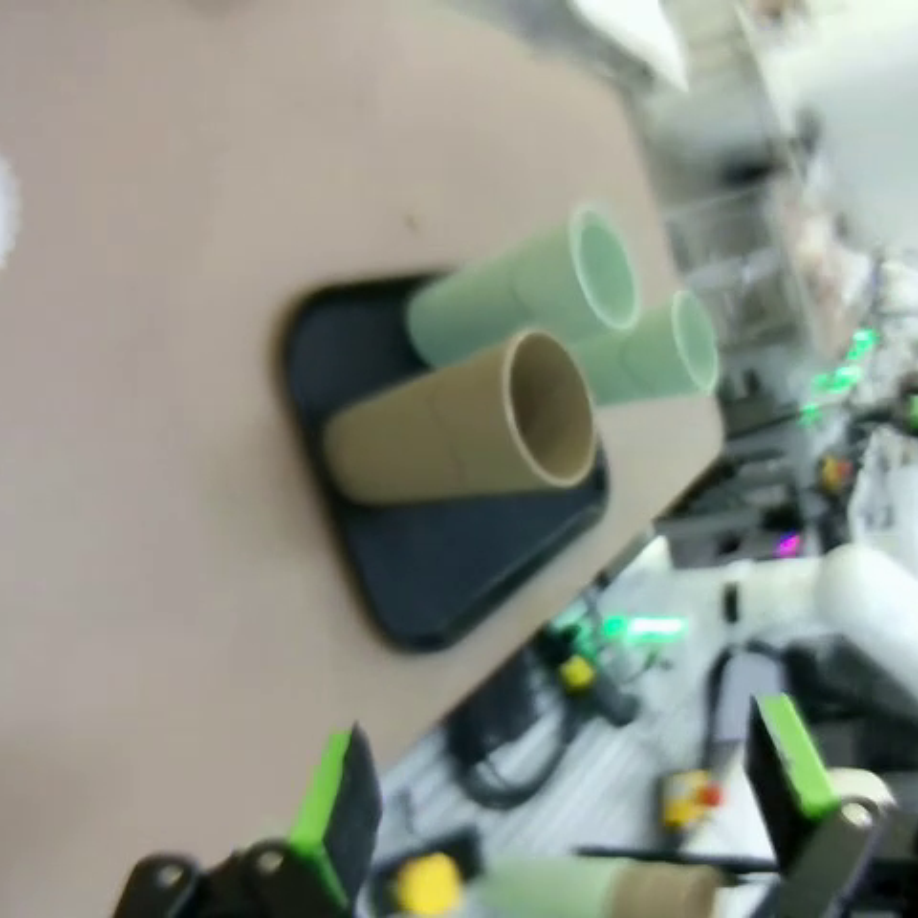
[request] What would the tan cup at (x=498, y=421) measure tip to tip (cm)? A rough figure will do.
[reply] 16 cm
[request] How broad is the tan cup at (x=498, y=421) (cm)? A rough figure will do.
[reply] 7 cm
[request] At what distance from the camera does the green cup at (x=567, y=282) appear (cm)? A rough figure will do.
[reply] 43 cm
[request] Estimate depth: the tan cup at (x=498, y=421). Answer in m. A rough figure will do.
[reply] 0.35 m
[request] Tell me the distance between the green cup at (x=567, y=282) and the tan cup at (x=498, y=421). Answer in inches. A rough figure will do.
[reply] 5 in
